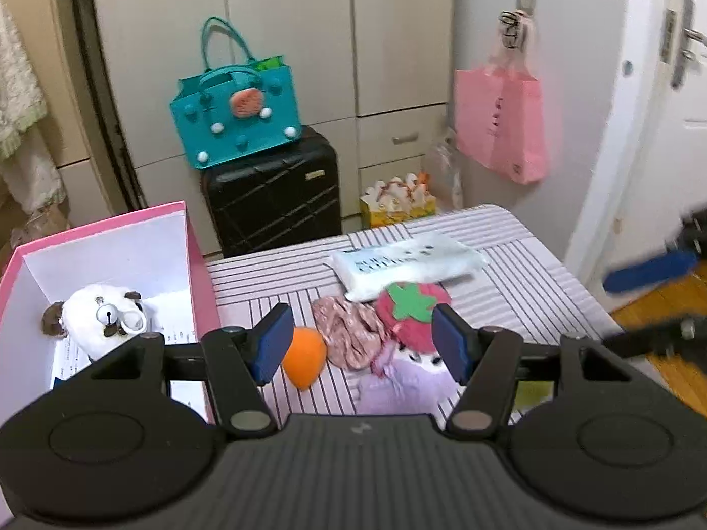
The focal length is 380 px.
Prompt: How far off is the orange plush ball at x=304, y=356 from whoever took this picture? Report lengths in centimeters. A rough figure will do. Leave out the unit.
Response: 29

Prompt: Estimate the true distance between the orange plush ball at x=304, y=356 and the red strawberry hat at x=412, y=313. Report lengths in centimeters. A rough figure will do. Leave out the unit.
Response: 9

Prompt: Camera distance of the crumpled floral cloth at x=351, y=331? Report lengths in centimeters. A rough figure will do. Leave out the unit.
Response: 29

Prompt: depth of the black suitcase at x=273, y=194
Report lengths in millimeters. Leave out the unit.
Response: 943

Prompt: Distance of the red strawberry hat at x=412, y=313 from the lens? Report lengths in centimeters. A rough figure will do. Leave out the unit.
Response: 28

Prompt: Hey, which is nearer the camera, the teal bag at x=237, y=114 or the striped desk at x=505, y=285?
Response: striped desk

